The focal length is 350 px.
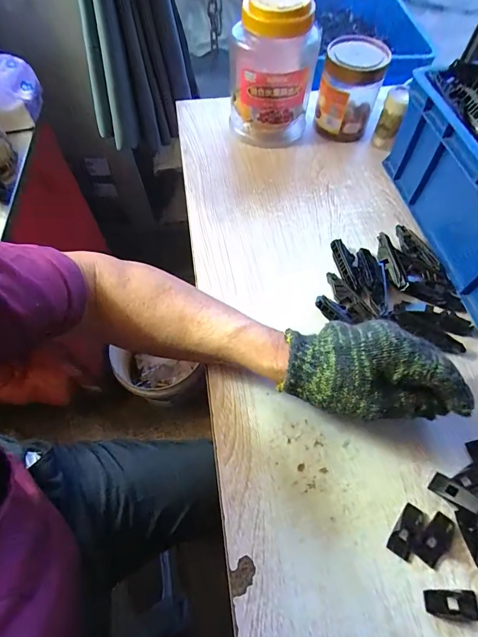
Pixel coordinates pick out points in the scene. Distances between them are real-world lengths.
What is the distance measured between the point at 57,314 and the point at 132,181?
1.110 m

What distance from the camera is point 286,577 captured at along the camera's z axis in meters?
0.283

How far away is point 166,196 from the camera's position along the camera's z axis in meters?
1.339

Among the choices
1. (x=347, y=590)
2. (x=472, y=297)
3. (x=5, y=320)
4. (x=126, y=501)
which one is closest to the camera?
(x=5, y=320)

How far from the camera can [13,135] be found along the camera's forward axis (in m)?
0.607

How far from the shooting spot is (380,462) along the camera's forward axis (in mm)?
324

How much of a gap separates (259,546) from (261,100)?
0.525 meters

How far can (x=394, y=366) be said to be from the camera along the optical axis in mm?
268

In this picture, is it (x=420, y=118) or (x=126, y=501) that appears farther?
(x=126, y=501)

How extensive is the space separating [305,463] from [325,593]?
0.317 feet

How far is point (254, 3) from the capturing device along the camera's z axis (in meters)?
0.417

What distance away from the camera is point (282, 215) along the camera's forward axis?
474mm

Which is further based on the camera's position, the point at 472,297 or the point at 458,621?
the point at 472,297

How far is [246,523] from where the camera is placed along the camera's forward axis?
0.300m

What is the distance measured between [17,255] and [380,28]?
1406mm

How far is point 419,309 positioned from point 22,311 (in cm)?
38.5

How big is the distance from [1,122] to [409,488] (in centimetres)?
77.3

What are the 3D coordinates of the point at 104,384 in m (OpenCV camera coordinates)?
(-0.369, 0.180, 0.956)

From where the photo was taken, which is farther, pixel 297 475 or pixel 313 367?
pixel 297 475

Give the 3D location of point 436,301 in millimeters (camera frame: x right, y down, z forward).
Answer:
(223, -20, 394)

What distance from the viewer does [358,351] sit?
274 mm

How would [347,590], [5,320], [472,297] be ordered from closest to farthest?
[5,320], [347,590], [472,297]

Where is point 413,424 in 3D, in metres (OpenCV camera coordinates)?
(0.170, 0.104, 0.340)
